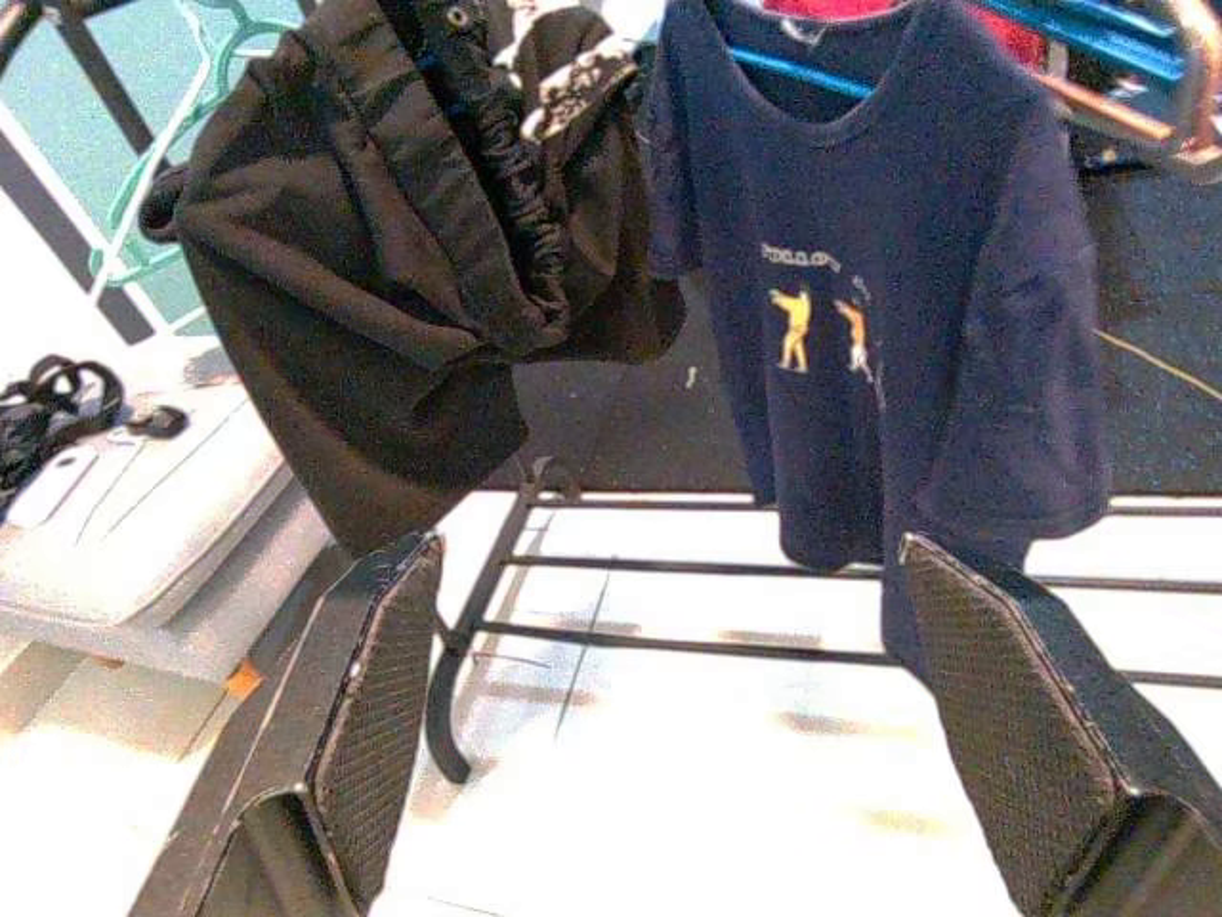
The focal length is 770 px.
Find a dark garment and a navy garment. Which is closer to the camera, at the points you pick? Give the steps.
Dark garment: pixel (350, 258), depth ≈ 47.9 cm
Navy garment: pixel (957, 199), depth ≈ 38.6 cm
Comparison: 38.6 < 47.9
Answer: navy garment
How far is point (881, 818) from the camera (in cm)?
80.2
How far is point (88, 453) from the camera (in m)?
1.062
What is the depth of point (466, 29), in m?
0.466
